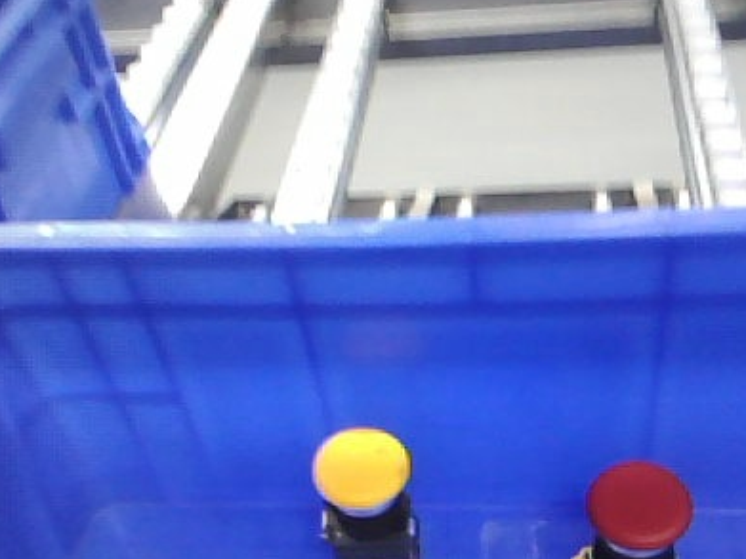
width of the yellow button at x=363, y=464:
37 mm
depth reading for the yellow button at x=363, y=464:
356 mm
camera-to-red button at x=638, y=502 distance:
333 mm
